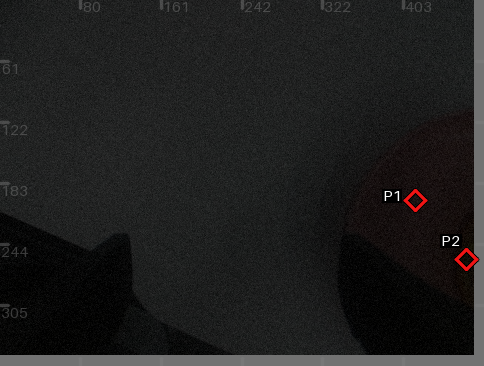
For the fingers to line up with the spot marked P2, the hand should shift 6.0 inches right.
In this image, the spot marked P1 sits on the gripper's right.
